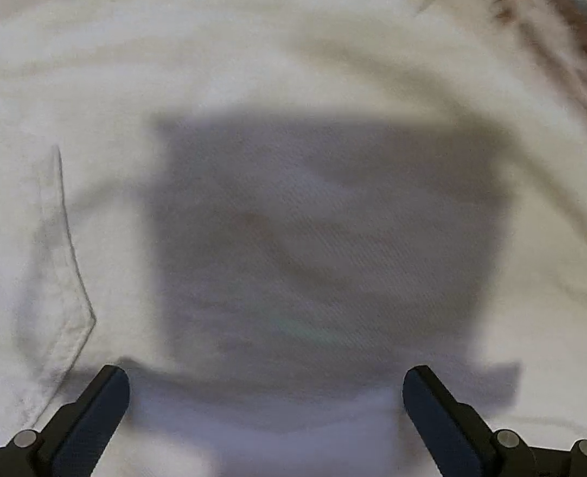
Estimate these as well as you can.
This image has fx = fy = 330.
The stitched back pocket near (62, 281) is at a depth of 0.10 m.
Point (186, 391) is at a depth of 0.09 m.
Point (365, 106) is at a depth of 0.11 m.
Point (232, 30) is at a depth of 0.11 m.
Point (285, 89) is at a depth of 0.10 m.
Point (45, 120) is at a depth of 0.10 m.
